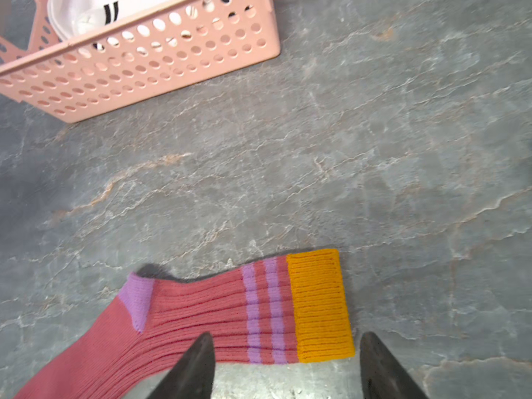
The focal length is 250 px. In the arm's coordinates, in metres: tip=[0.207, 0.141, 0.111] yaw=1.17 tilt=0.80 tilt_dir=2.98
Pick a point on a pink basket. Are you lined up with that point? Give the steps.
Pink basket: pixel (198, 36)
Where the gripper would land if lowered straight down: (315, 322)
Gap right in the image: about -0.092 m
Gap up in the image: about 0.219 m
Image right, in the arm's axes = (cos(yaw), sin(yaw)) = (cos(1.17), sin(1.17)) = (0.390, 0.921)
Image up, in the arm's axes = (-sin(yaw), cos(yaw)) = (-0.921, 0.390)
Move = gap right * image right + gap up * image up = -0.092 * (0.390, 0.921) + 0.219 * (-0.921, 0.390) = (-0.238, 0.001) m
Goal = tip + move = (0.207, 0.141) + (-0.238, 0.001) = (-0.031, 0.142) m
Distance to move = sqrt((-0.238)^2 + 0.001^2) = 0.238 m
Lined up (within 0.02 m)? 0.238 >= 0.02, so no
